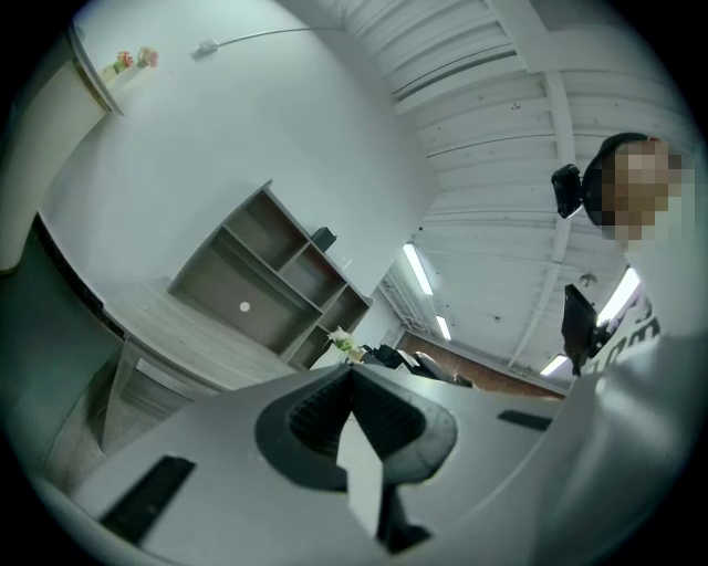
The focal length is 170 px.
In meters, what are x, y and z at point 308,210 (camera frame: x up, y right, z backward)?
(0.393, -0.241, -0.837)

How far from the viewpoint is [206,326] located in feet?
1.614

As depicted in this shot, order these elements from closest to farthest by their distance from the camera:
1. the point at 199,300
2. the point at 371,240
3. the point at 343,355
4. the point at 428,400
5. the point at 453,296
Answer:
1. the point at 428,400
2. the point at 199,300
3. the point at 343,355
4. the point at 371,240
5. the point at 453,296

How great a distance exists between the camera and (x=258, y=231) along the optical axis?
2.277 feet

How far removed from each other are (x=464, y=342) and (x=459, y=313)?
1898 mm

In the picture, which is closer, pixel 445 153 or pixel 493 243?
pixel 445 153

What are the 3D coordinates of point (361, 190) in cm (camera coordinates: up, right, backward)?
(61.3, 5.3, -101.4)

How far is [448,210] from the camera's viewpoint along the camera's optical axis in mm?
1792

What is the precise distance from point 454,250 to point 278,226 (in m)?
2.392

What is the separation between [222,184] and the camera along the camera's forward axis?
564 mm

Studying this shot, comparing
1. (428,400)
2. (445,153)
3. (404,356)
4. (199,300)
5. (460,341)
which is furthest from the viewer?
(460,341)

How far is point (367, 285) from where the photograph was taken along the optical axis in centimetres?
120.0

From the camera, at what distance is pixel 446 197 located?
1669 mm

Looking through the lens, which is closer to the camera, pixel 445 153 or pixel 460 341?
pixel 445 153

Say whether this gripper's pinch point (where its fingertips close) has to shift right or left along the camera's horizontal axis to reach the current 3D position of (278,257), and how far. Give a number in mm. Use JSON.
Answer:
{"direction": "left", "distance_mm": 376}

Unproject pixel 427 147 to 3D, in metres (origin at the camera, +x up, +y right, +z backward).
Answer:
(1.373, 0.748, -1.323)

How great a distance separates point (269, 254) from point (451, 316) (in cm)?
433.9

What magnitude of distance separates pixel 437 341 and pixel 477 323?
2262mm

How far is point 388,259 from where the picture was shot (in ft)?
4.241

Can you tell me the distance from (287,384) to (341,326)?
1028mm

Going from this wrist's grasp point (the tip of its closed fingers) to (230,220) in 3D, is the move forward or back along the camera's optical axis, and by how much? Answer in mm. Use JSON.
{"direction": "forward", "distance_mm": 446}

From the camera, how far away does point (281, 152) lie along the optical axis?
67.8cm

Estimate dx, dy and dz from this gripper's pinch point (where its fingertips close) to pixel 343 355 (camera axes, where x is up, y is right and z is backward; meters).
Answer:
(-0.321, -0.058, -0.718)

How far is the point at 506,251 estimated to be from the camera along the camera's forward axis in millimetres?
1638

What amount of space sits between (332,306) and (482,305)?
3152 mm

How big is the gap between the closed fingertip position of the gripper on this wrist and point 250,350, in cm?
71.9

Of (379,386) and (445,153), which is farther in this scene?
(445,153)
